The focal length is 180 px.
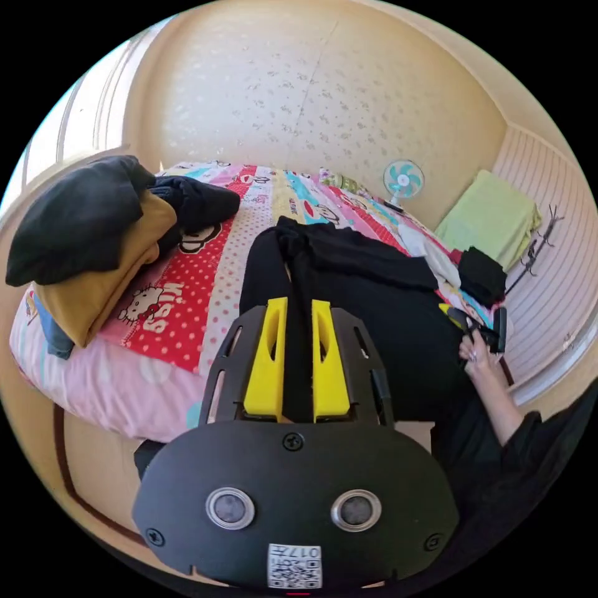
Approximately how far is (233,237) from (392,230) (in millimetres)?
788

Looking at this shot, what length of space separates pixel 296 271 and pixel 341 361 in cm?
24.8

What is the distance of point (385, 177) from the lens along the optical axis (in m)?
1.252

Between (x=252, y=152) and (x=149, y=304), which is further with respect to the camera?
(x=252, y=152)

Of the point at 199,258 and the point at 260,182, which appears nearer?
the point at 199,258

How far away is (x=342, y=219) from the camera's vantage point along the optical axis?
69.4 cm

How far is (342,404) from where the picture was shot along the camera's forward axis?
62 millimetres

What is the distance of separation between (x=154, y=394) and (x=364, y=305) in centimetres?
36.0

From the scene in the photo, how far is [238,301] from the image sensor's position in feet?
0.850

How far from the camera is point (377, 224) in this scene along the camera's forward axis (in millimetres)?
795

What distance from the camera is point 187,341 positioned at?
0.193 m

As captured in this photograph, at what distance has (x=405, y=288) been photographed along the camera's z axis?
420 mm

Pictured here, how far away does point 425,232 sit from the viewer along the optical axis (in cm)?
111.4

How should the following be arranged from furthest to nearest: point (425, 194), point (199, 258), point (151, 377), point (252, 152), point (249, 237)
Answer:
point (425, 194)
point (252, 152)
point (249, 237)
point (199, 258)
point (151, 377)

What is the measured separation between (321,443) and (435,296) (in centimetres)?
56.4

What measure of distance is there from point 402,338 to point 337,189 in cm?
132.5

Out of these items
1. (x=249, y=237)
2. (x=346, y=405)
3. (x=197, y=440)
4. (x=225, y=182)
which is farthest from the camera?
(x=225, y=182)

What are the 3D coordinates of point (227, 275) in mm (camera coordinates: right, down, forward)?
(-132, -51, 293)

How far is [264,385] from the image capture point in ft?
0.225

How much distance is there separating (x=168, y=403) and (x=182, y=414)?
0.068ft

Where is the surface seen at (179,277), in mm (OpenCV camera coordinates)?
(-220, -49, 271)

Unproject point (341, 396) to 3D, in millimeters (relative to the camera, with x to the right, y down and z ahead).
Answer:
(17, 38, 65)

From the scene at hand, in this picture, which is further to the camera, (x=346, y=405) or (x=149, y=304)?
(x=149, y=304)
